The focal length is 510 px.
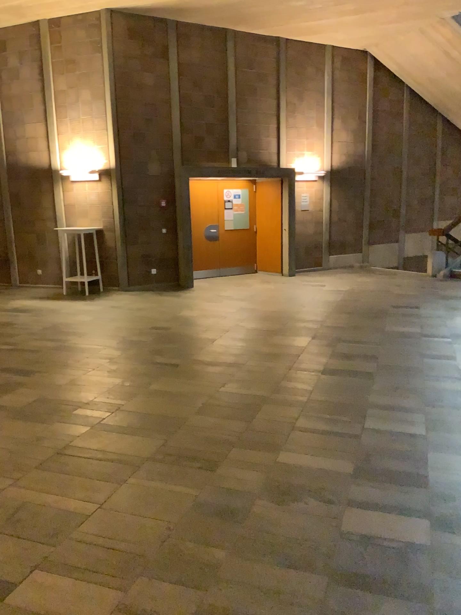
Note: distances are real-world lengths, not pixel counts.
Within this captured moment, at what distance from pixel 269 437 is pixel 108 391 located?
5.05 ft

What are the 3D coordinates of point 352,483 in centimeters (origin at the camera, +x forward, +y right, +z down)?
(282, 68, 100)

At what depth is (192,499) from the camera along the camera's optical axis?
8.81ft

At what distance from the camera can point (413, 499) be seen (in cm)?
264

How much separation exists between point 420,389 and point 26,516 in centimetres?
305

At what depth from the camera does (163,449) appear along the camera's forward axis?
3.25 m

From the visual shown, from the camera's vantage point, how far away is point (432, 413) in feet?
12.1

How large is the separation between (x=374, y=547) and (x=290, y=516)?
1.40 ft

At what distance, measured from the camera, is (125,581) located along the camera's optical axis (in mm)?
2109

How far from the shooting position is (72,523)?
2.49m

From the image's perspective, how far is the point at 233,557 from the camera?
224 centimetres

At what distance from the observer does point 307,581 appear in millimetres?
2088

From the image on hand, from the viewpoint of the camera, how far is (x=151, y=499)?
2688 mm

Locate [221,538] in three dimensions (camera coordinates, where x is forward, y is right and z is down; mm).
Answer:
(2369, -40, 1099)

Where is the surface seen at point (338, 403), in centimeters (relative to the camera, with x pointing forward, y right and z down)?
(392, 84, 79)

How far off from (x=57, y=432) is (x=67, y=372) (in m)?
1.30

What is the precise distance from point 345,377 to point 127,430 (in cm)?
199
